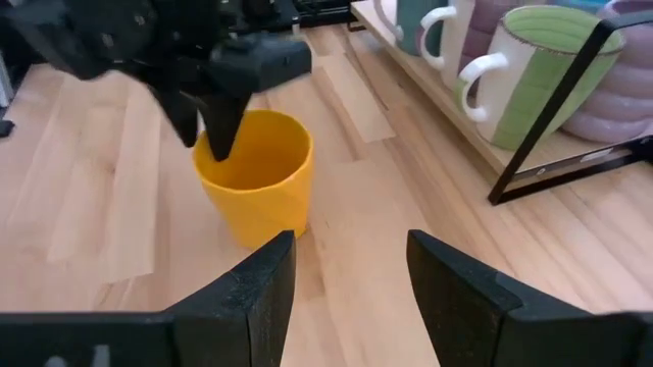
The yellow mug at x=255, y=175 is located 21 cm from the end effector's fingertips.
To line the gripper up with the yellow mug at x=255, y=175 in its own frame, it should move 7 cm to the left and 4 cm down.
